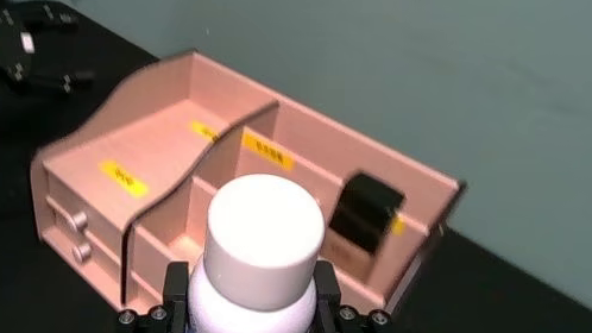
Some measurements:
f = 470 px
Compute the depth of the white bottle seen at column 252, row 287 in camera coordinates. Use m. I'd estimate 0.125 meters.
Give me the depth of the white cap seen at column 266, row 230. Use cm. Estimated at 12.8 centimeters.
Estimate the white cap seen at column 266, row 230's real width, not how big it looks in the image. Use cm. 3.0 centimeters
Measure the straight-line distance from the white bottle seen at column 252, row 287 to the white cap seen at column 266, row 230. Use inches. That's roughly 0.6 inches.
